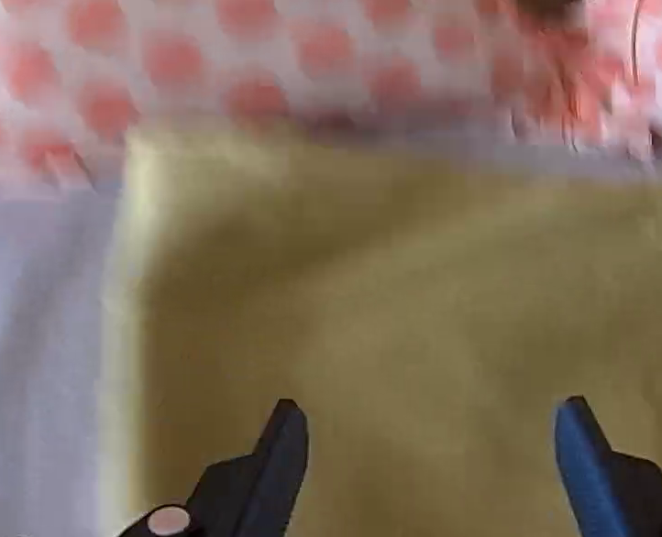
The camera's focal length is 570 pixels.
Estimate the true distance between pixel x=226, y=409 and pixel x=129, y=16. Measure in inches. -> ~7.3 in
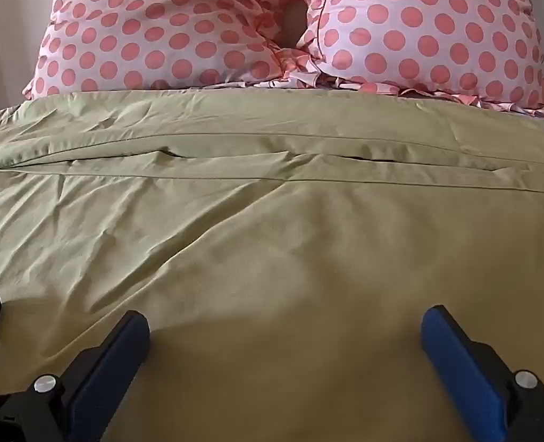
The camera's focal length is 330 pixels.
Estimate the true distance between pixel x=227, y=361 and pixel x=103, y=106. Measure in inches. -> ~16.0 in
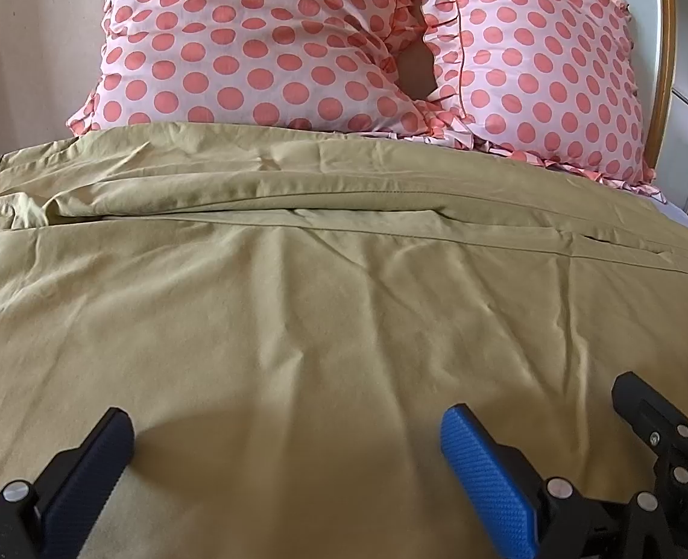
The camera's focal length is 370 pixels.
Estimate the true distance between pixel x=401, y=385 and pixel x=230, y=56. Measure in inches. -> ~16.0 in
